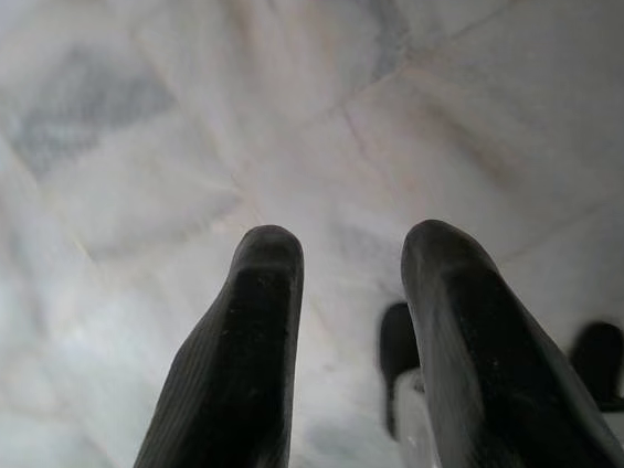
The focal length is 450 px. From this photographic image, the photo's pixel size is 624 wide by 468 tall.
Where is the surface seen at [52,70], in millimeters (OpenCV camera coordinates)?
(-396, -251, 682)

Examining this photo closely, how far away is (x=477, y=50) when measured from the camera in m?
0.655

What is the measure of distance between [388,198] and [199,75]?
0.339 metres

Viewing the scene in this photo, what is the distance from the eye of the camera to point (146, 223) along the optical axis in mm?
669

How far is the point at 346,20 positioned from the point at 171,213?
1.283 feet

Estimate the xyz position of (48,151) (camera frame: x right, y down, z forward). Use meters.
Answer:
(-0.398, -0.125, 0.678)

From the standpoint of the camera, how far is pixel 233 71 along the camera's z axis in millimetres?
668

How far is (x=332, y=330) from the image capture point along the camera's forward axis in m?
0.650

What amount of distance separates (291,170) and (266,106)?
104 mm

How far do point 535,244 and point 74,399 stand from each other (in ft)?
2.354

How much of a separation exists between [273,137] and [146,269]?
27.2 centimetres

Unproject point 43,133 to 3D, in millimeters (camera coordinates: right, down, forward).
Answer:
(-406, -153, 679)

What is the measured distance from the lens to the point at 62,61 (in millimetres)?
682

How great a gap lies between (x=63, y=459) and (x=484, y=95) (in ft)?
2.702

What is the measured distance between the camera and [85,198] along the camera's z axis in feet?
2.210

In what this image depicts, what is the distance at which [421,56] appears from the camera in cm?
65.5

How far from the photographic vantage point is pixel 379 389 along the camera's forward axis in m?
0.644

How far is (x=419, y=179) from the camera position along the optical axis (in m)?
0.650
